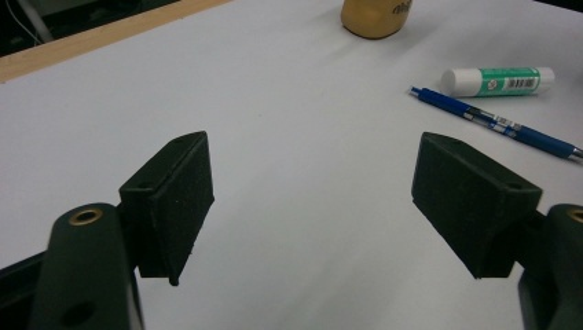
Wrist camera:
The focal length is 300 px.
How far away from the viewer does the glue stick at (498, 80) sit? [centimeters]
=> around 26.9 centimeters
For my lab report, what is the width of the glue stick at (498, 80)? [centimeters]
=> around 2.4 centimeters
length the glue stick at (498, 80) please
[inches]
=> around 4.0 inches
